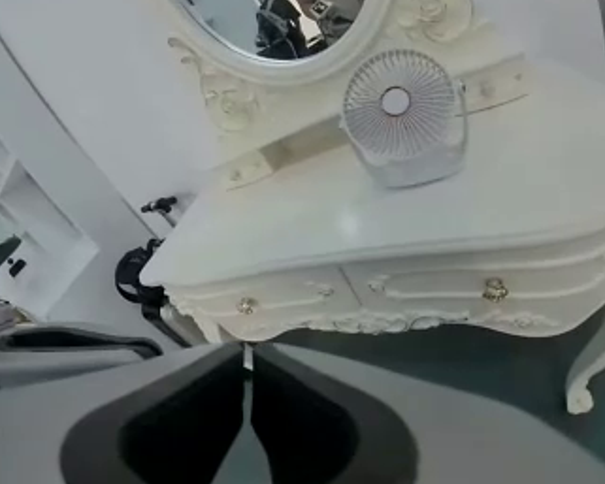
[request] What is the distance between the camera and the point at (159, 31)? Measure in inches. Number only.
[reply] 22.3
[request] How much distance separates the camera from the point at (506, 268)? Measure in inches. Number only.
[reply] 12.7
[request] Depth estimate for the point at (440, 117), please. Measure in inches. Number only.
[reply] 12.3
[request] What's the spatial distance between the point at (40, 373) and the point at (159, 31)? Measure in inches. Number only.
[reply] 32.4
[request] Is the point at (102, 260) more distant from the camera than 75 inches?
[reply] No.
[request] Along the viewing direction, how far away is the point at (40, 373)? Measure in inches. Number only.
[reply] 3.4
